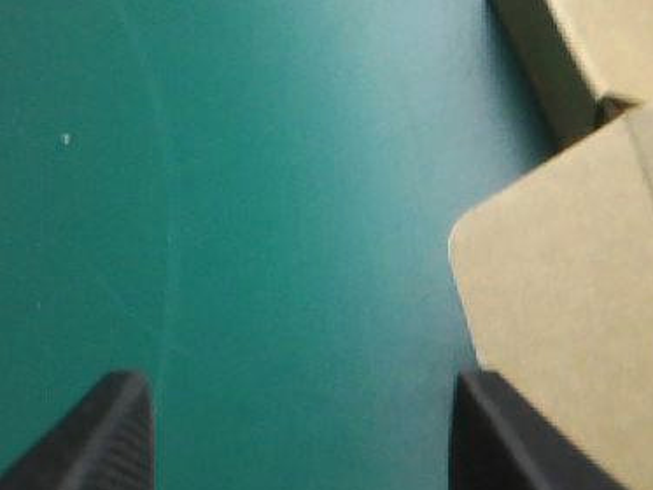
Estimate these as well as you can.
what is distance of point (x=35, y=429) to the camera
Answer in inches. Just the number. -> 18.2
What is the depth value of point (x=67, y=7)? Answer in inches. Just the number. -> 24.1
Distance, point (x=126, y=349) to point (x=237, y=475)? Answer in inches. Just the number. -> 3.8
